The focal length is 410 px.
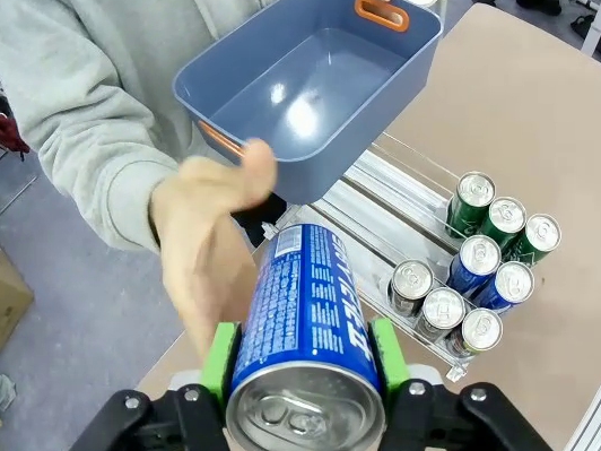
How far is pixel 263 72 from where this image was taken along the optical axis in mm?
532

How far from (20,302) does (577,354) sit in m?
2.15

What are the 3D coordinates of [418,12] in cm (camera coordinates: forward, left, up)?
(44.3, -14.6, 26.3)

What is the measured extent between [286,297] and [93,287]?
6.046 feet

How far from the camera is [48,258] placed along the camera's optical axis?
1.81 meters

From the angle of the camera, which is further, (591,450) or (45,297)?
(45,297)

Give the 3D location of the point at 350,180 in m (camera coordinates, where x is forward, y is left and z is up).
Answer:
(0.685, -0.085, 0.077)

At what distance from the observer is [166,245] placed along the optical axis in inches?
10.47

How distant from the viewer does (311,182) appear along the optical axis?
1.329 feet

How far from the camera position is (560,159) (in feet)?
2.09

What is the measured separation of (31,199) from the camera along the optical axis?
6.562 feet

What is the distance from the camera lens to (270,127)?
0.51 meters

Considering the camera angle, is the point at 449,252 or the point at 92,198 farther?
the point at 449,252

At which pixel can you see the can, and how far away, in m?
[305, 326], 0.120 m

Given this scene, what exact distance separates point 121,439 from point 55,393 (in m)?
1.91

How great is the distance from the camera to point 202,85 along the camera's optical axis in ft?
1.53

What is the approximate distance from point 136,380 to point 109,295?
1.339ft

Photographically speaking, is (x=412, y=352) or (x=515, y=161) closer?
(x=412, y=352)
